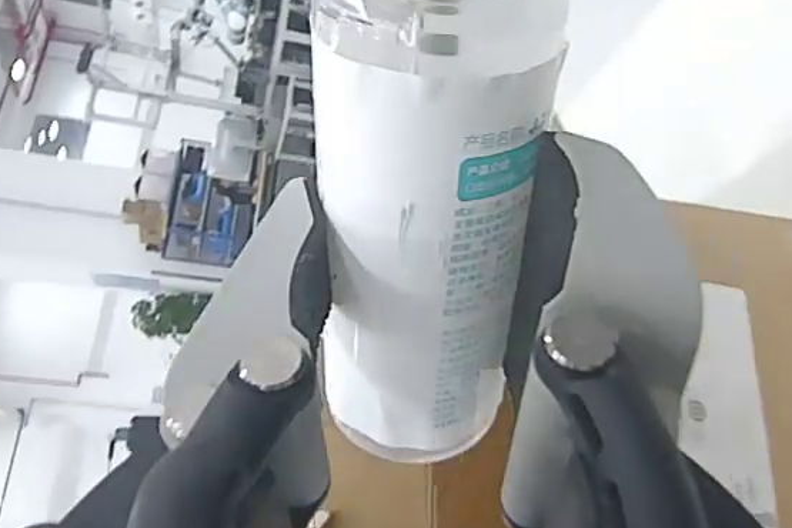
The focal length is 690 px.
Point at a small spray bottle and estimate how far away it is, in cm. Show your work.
Location: (435, 36)
Endpoints: (313, 2), (566, 16)
Span in pixels = sqrt((566 - 313)^2 + (16 - 2)^2) = 253 px
Actual span: about 3.4 cm
Depth = focal length * actual span / span in pixels = 690 * 3.4 / 253 = 9.3 cm
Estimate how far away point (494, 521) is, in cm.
58.3
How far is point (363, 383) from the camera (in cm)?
12.8
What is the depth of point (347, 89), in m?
0.093
